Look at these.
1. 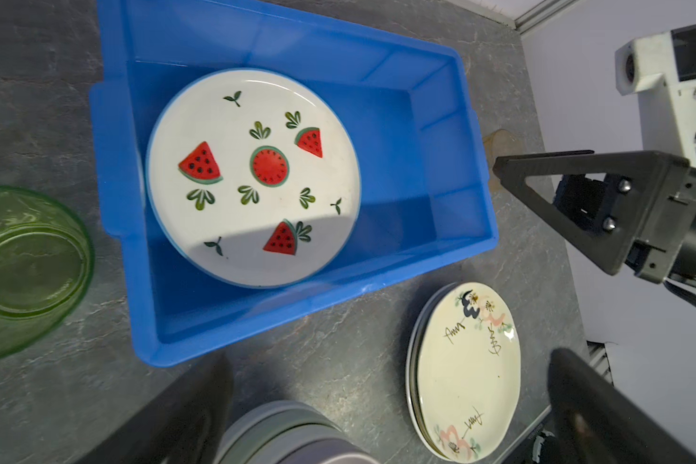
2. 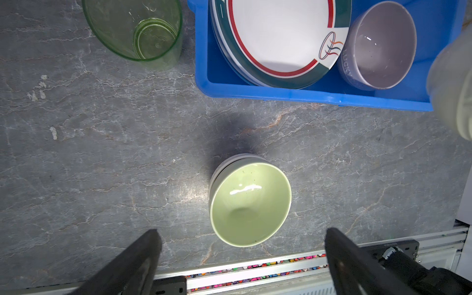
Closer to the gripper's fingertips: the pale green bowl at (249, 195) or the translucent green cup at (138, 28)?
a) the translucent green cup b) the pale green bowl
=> b
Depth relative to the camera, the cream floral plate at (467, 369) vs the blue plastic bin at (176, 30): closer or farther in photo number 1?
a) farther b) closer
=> a
